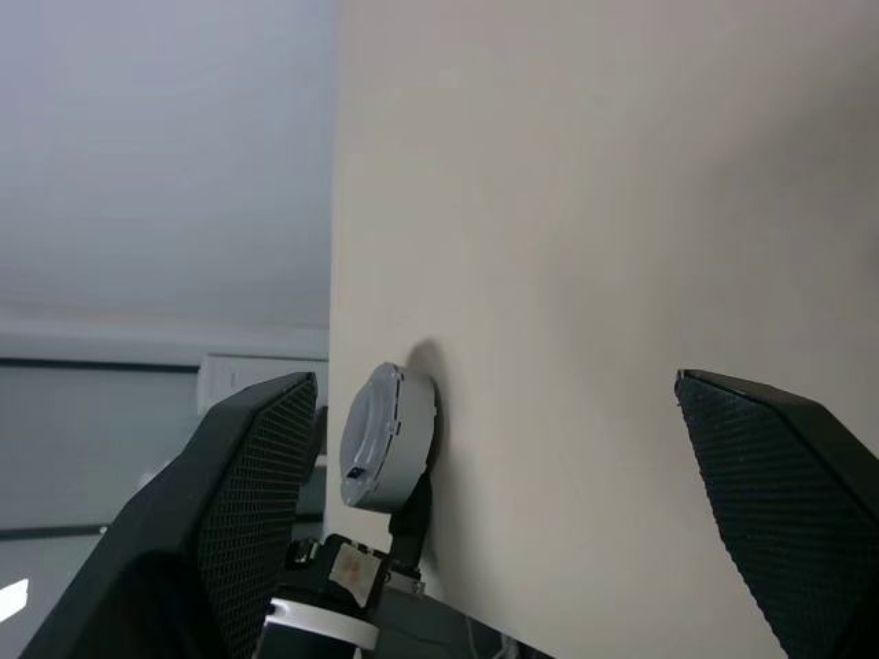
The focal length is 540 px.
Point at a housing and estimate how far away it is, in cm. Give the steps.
Location: (385, 434)
Edges: (369, 510), (404, 369)
Apparent size = √((404 − 369)² + (510 − 369)²) = 145 px
Real size ≈ 8.8 cm
Distance from the camera = focal length × real size / apparent size = 540 × 8.8 / 145 = 32.8 cm
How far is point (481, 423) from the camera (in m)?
0.285
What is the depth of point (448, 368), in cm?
32.9
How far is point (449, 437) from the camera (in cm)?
32.1
